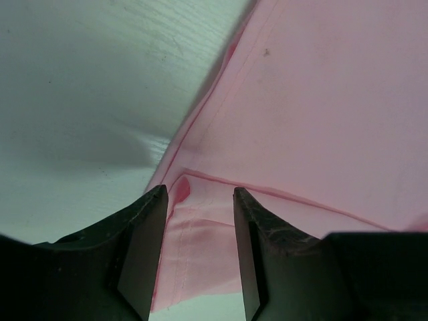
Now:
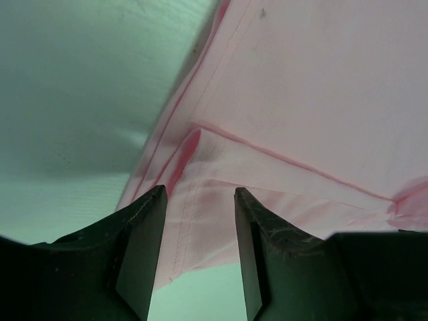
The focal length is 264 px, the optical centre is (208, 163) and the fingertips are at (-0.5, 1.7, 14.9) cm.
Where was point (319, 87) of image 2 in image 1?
[319, 118]
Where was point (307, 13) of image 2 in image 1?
[305, 53]
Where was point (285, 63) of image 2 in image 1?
[286, 95]
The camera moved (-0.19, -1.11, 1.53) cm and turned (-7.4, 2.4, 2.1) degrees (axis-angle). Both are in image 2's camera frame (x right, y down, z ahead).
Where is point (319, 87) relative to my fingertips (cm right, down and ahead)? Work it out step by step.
Match in image 1: (319, 118)
Lens distortion: small
With the camera's turn undone = (319, 118) rotated by (7.4, -2.4, -2.1) degrees = (307, 79)
Parallax in x = 307 - 319 = -12 px
Pixels from centre = 307 - 208 = 99 px
Depth = (focal length * move right - pixels from centre * move ahead) / parallax = (264 * (-0.19) - 99 * 1.53) / (-12) = (-50.16 - 151.47) / (-12) = -201.63 / (-12) = 16.8 cm
Right of the camera = (x - centre x) * depth / focal length = (319 - 208) * 16.8 / 264 = 7.1 cm
Down from the camera = (y - centre y) * depth / focal length = (87 - 163) * 16.8 / 264 = -4.8 cm
Offset = (right, down, depth) - fingertips = (7.1, -4.8, 16.8) - (-0.5, 1.7, 14.9) = (7.6, -6.5, 1.9) cm
Between the fingers? no
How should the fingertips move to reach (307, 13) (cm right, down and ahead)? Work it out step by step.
Match in image 1: (305, 53)
Lens distortion: small
With the camera's turn undone = (305, 53) rotated by (7.4, -2.4, -2.1) degrees = (294, 9)
Parallax in x = 294 - 307 = -13 px
Pixels from centre = 294 - 208 = 86 px
Depth = (focal length * move right - pixels from centre * move ahead) / parallax = (264 * (-0.19) - 86 * 1.53) / (-13) = (-50.16 - 131.58) / (-13) = -181.74 / (-13) = 14.0 cm
Right of the camera ~ 5.3 cm
Down from the camera ~ -8.1 cm
Offset = (right, down, depth) - fingertips = (5.3, -8.1, 14.0) - (-0.5, 1.7, 14.9) = (5.8, -9.8, -0.9) cm
Between the fingers? no
